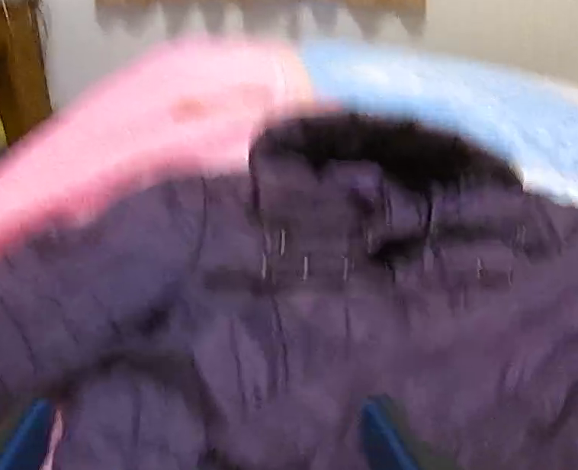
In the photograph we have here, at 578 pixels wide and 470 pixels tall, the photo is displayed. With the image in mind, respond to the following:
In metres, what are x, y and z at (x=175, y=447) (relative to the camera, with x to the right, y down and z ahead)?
(-0.048, 0.094, 0.189)

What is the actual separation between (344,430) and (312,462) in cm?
2.4

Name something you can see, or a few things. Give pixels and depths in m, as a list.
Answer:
- dark purple padded jacket (368, 307): 0.292 m

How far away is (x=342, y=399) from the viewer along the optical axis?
0.733ft

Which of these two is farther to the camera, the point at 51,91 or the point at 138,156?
the point at 51,91

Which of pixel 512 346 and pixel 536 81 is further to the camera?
pixel 536 81

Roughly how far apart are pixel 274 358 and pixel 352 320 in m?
0.063

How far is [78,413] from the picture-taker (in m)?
0.195

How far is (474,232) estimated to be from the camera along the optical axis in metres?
0.362

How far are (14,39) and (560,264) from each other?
2.001 meters

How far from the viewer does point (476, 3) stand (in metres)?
1.801

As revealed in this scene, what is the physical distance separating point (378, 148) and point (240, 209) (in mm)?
156

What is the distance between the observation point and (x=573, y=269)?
1.086 ft

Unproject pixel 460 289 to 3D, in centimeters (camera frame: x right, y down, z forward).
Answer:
(12.2, 3.6, 31.4)

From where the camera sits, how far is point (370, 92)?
791 mm

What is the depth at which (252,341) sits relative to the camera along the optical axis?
24.2 cm

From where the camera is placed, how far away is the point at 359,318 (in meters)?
0.281

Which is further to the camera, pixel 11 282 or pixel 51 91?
pixel 51 91
